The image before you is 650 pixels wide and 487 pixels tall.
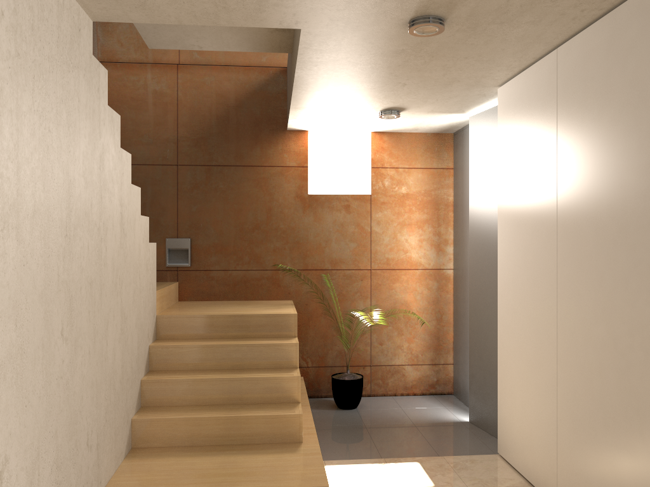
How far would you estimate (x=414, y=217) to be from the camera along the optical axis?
5396 mm

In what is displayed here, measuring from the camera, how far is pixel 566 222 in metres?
2.93

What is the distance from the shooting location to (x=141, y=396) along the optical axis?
145 inches

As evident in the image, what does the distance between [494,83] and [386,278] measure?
221 centimetres

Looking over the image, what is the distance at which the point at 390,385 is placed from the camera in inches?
212

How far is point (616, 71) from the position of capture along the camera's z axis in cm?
251

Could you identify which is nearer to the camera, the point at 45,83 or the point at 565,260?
the point at 45,83

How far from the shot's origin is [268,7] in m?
2.54

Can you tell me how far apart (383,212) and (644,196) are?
3.15m

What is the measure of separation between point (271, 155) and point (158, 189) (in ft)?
3.58

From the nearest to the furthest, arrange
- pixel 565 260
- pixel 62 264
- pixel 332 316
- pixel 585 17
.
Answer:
pixel 62 264
pixel 585 17
pixel 565 260
pixel 332 316

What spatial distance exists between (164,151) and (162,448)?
9.05 ft

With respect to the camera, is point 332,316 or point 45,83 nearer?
point 45,83

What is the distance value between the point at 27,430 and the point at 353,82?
8.99 feet

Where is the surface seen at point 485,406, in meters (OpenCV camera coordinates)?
(1.25, 1.27, 4.37)

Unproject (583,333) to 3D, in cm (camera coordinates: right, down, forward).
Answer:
(127, 44, 277)

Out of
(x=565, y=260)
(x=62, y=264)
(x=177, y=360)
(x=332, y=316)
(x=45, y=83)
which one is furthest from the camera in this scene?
(x=332, y=316)

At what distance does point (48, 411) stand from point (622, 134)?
263cm

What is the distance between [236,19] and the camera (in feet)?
8.80

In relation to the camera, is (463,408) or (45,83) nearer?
(45,83)

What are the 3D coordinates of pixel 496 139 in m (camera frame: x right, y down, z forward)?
(1.28, -0.78, 4.23)

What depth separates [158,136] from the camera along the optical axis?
204 inches

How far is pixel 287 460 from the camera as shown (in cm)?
325
